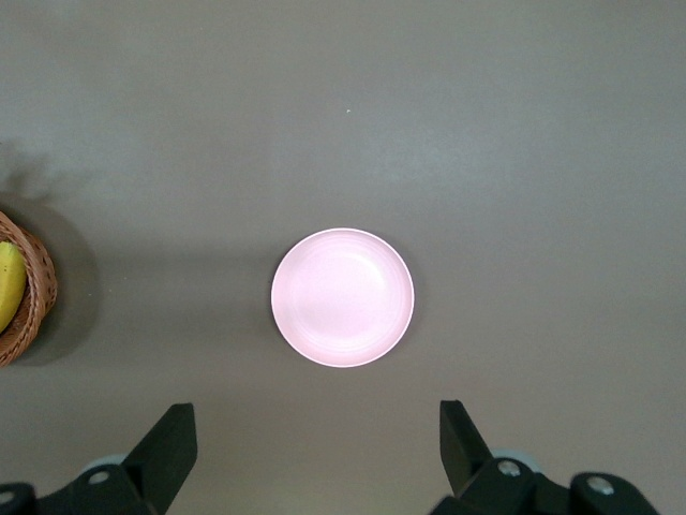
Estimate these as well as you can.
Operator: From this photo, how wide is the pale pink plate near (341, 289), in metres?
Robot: 0.197 metres
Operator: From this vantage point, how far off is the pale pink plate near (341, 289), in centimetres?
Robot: 58.9 centimetres
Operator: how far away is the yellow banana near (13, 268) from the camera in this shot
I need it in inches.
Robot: 21.0 inches
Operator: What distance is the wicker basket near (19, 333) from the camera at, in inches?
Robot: 22.6 inches
